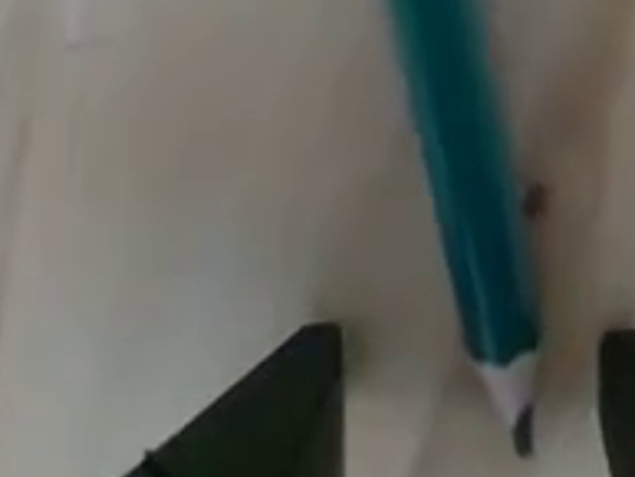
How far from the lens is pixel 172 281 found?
11.1 centimetres

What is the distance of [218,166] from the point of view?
10.6 cm

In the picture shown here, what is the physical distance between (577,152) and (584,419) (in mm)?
30

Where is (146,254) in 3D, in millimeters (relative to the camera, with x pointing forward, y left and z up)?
(111, 17, -2)

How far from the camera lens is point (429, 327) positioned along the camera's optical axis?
0.111 m

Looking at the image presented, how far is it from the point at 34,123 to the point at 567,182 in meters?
0.053

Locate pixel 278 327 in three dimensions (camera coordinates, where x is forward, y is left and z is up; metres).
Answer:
(0.112, 0.004, -0.009)

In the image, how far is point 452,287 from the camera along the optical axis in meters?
0.108

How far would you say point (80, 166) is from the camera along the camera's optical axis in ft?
0.352

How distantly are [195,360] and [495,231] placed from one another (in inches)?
1.38

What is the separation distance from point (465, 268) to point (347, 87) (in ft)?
0.070

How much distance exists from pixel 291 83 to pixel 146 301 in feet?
0.093

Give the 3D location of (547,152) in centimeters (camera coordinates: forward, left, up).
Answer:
(10.2, -2.3, 0.8)

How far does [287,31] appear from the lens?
3.93 inches

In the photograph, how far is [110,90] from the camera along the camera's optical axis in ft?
0.341

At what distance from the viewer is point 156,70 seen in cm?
10.3

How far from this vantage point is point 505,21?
0.321 ft

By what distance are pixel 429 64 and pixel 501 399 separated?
0.038m
